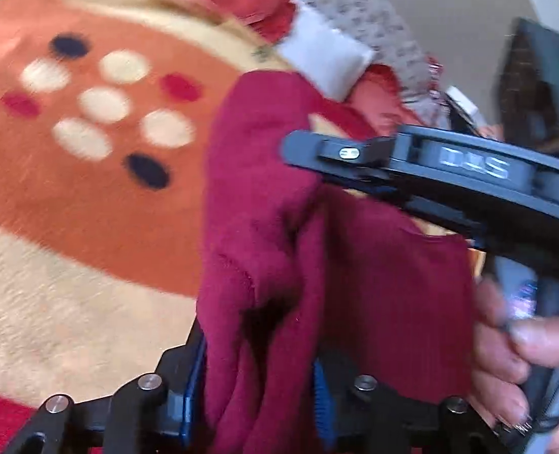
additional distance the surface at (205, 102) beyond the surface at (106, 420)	7.1 inches.
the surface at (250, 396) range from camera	3.4 inches.
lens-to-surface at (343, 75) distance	31.2 inches.
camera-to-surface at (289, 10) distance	25.4 inches.
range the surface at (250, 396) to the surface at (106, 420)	1.8 inches.
